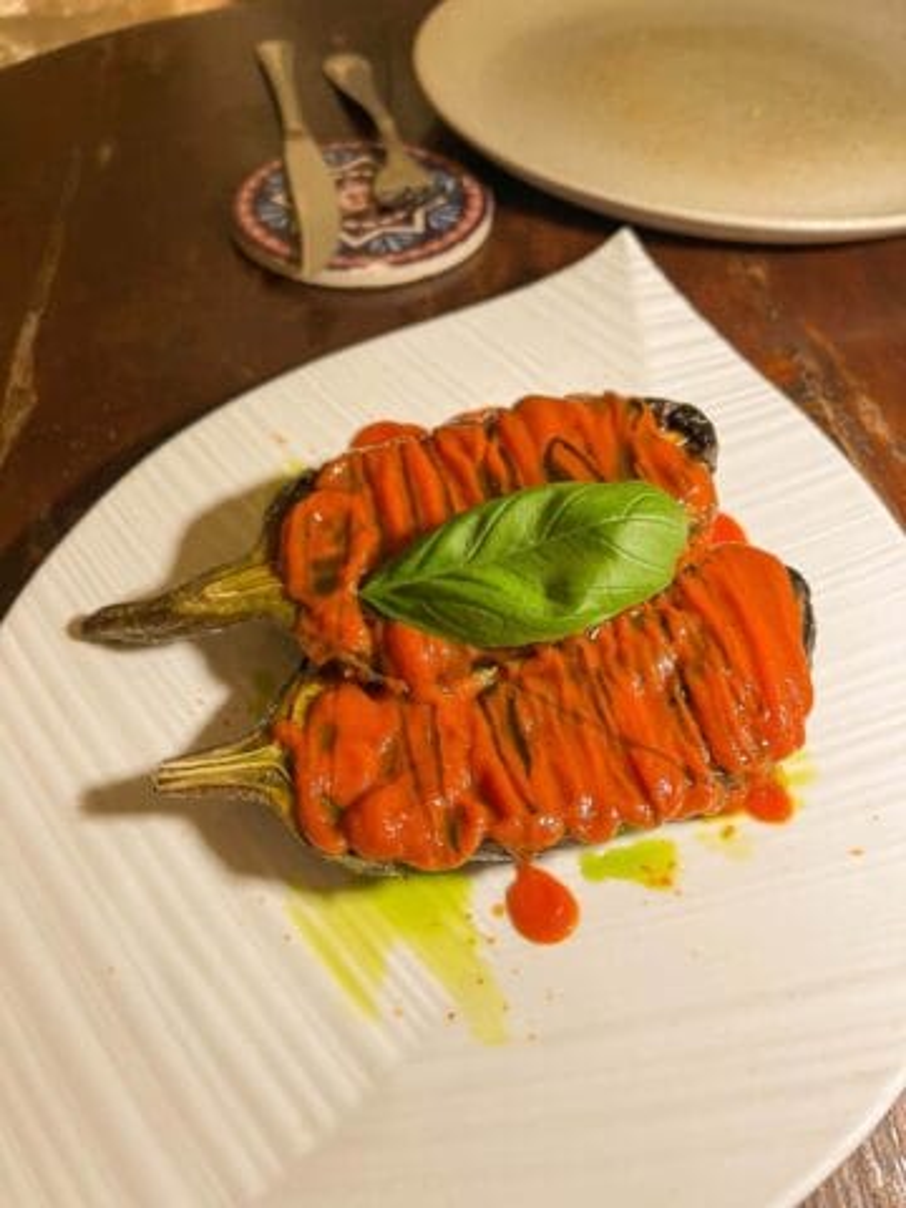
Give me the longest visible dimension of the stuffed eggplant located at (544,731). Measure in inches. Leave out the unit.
6.2
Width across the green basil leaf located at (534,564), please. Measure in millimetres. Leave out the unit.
37
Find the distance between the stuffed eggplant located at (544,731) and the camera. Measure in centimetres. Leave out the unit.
42.5
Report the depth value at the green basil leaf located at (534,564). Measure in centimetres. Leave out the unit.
42.7
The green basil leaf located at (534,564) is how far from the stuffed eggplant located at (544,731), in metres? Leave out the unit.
0.040
